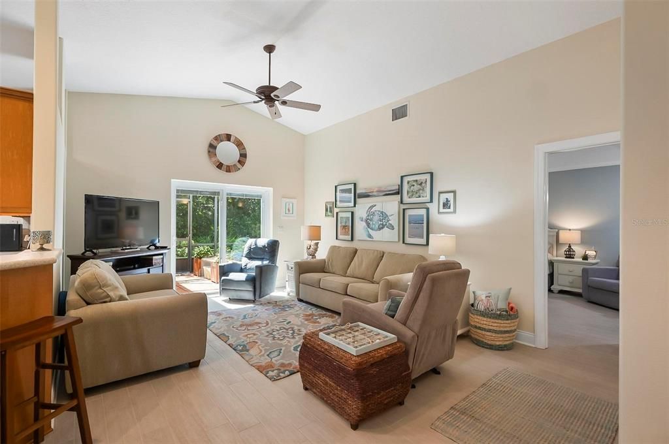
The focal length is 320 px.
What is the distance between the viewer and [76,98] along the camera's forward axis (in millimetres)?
4449

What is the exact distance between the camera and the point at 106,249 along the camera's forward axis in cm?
456

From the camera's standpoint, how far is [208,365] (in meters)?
2.88

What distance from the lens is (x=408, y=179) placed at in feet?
15.3

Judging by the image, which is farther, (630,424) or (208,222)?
(208,222)

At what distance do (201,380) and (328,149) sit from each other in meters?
4.58

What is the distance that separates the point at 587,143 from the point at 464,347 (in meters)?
2.34

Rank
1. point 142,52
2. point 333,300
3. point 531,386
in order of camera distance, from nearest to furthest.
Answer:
1. point 531,386
2. point 142,52
3. point 333,300

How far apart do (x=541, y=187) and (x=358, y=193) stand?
9.17 ft

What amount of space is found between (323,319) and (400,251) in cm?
154

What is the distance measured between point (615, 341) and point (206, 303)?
433 centimetres

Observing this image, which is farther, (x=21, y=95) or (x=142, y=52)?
(x=142, y=52)

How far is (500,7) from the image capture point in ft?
9.30

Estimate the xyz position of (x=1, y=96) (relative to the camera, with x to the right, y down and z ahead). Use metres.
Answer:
(-2.62, -0.99, 2.51)

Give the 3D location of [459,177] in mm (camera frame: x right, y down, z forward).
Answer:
(1599, -563, 4074)

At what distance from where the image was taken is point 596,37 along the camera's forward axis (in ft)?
9.80

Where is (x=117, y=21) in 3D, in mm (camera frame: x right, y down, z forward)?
(-1996, -1852, 2939)

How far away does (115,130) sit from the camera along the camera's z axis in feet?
15.6

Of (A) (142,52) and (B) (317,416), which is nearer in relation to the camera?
(B) (317,416)

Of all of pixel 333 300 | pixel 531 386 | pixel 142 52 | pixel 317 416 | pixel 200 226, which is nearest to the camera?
pixel 317 416

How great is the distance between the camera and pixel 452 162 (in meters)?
4.15

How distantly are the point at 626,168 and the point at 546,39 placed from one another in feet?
8.53

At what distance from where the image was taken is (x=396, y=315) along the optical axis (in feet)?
8.14
